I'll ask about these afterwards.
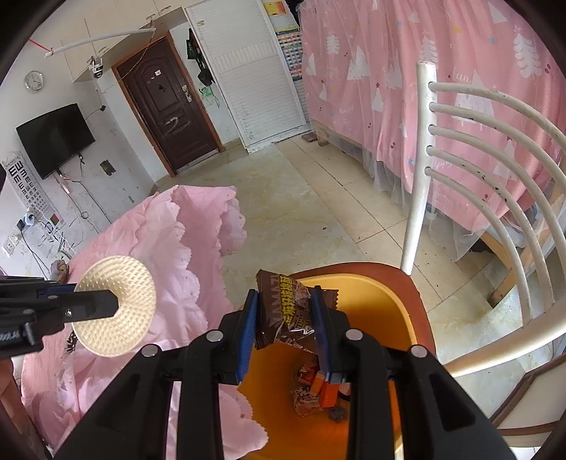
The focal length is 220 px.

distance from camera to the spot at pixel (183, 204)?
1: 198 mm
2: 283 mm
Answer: 2
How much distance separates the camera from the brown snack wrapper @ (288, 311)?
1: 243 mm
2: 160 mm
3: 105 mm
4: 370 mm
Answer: 3
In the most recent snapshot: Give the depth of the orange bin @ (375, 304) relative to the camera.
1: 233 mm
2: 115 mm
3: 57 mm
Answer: 1
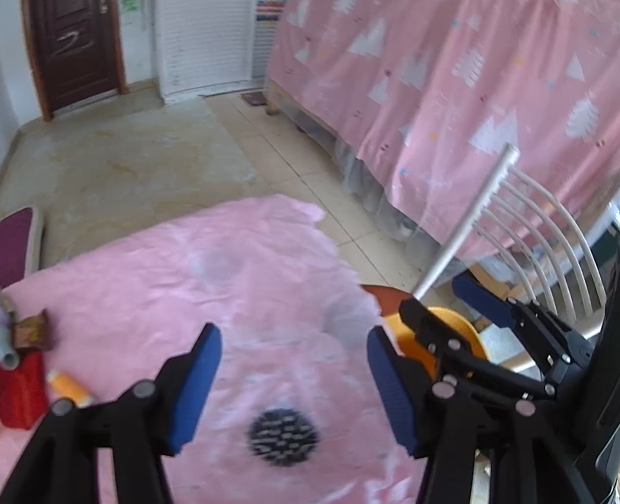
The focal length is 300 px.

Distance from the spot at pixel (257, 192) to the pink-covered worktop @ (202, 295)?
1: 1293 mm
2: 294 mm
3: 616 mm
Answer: 1
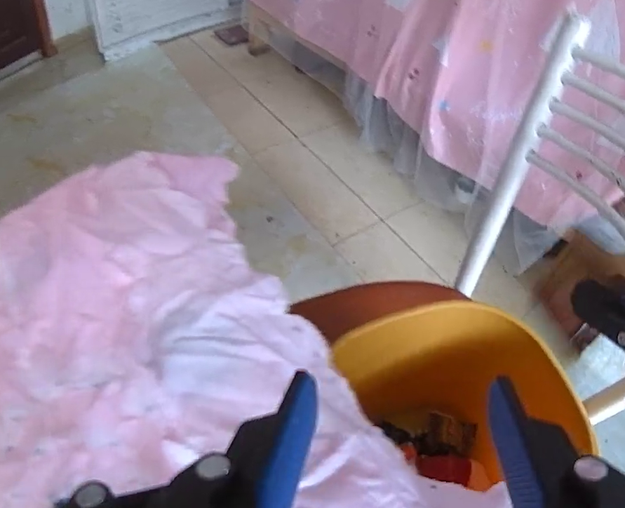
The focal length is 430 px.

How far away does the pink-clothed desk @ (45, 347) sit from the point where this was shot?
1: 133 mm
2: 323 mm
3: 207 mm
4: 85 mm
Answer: 3
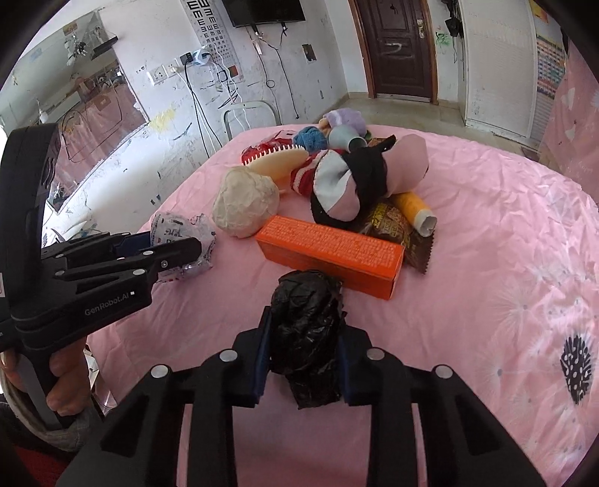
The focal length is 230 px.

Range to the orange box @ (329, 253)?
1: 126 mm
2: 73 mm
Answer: 1
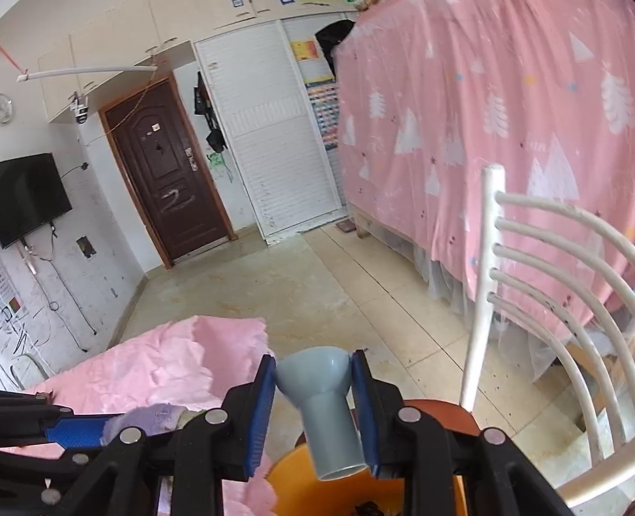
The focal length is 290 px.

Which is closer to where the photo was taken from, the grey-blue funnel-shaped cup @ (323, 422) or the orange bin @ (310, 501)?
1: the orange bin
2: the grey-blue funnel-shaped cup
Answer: 2
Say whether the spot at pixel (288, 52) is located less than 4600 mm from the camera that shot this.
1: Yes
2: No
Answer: 1
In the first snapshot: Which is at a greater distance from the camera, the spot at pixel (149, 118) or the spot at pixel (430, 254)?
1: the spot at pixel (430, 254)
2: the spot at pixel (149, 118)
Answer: 2
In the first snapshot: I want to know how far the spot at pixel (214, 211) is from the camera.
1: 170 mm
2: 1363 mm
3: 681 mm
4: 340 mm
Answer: 4
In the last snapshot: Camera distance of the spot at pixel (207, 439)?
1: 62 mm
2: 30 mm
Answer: 1
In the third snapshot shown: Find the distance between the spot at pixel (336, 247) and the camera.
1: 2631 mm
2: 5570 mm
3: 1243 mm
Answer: 3
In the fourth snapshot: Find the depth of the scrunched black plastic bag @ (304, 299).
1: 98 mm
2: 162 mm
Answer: 1
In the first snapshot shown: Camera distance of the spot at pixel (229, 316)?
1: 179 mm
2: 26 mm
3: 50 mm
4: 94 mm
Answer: 4
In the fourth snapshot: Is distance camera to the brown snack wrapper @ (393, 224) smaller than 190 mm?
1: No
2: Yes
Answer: 2
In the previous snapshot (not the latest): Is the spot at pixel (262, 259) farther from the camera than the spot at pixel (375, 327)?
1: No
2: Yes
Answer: 2
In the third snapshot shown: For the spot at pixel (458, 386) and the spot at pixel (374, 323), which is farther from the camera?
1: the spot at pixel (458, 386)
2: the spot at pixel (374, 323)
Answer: 1
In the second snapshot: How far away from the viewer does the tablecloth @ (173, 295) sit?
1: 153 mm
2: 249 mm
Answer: 2
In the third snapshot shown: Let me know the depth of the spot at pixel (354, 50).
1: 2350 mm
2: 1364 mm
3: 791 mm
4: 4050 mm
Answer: 2
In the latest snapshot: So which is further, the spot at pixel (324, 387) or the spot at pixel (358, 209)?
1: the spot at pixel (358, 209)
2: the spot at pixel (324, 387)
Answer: 1
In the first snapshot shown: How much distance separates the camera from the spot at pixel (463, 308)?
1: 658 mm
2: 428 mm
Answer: 1
